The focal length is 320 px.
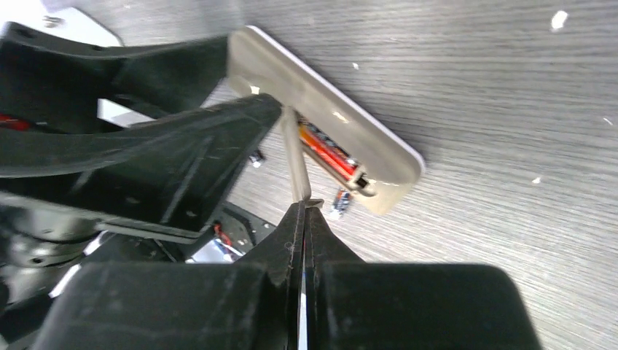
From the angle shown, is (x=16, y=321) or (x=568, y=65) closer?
(x=568, y=65)

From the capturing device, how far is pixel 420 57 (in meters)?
0.133

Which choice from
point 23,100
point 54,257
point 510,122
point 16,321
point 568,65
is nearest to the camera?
point 568,65

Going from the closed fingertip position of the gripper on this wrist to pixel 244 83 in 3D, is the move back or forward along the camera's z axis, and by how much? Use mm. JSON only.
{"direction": "forward", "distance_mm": 49}

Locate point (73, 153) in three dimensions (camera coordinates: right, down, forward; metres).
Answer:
(-0.090, -0.009, 0.119)

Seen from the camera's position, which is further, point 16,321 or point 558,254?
point 16,321

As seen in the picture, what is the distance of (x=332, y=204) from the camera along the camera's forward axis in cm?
23.7

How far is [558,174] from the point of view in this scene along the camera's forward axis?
0.123 m

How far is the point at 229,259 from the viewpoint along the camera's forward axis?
0.494 m

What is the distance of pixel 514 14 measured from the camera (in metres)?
0.104

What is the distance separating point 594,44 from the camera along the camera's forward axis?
96 millimetres

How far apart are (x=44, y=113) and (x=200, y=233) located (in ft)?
0.310

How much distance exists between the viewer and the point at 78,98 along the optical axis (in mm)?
171

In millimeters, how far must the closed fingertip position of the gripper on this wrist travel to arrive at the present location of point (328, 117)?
51

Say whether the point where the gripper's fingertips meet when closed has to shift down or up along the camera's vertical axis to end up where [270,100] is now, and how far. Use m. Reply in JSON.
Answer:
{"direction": "up", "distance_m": 0.053}

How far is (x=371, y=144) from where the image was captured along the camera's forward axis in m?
0.157

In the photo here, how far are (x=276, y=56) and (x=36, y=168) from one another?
0.119 meters

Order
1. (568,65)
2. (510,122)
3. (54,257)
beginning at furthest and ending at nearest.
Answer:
1. (54,257)
2. (510,122)
3. (568,65)

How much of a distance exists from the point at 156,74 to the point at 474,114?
173 mm

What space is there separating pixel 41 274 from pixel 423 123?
227 millimetres

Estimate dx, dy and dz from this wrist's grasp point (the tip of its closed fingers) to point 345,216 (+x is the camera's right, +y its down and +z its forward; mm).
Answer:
(29, 13, 87)

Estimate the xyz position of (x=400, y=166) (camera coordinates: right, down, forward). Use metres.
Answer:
(0.044, -0.005, 0.154)

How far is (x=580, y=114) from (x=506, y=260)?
86 mm

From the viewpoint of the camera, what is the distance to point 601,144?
10.9 centimetres

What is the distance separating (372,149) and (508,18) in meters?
0.075

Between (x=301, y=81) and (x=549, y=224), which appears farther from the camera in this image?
(x=301, y=81)

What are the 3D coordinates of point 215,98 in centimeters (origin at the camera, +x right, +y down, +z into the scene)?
(-8.0, -6.5, 26.2)
